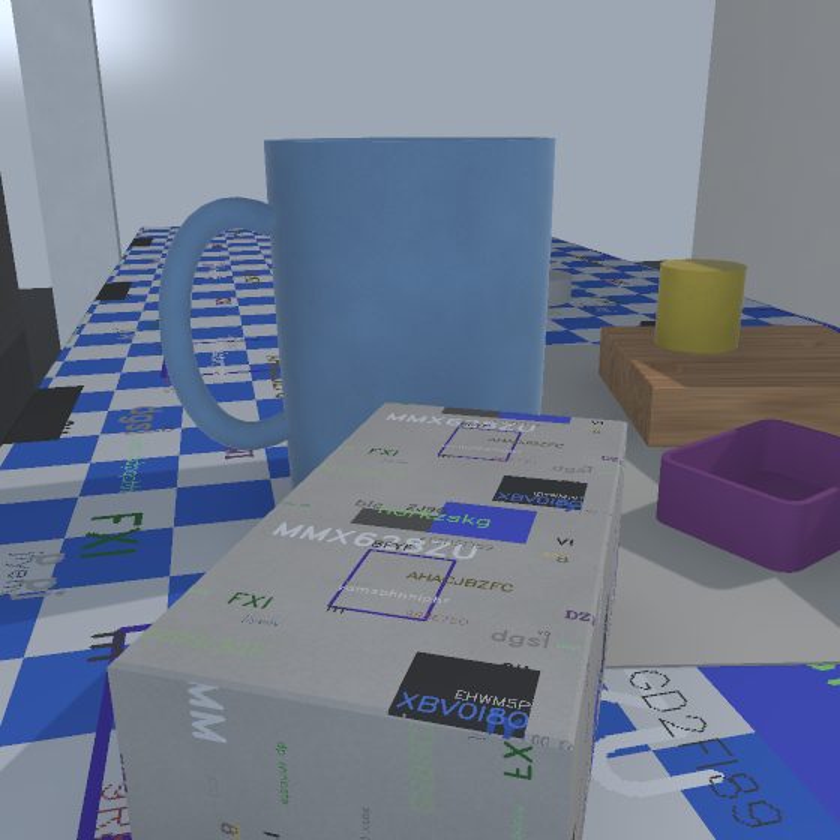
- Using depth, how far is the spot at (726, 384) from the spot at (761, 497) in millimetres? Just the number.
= 108
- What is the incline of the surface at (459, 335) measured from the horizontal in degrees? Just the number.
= 89
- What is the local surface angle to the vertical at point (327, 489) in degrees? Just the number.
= 90
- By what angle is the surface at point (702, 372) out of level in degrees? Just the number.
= 0
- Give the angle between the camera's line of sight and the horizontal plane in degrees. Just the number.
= 19
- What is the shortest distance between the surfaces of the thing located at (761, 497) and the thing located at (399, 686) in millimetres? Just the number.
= 50
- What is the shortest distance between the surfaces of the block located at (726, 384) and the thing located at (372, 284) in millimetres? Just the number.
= 60
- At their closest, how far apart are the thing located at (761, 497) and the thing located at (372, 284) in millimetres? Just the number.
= 43
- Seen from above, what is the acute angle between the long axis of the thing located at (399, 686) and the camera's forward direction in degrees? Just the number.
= 16
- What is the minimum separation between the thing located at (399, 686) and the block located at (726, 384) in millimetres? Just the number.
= 128
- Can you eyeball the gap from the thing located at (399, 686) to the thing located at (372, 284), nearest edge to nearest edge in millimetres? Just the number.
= 16
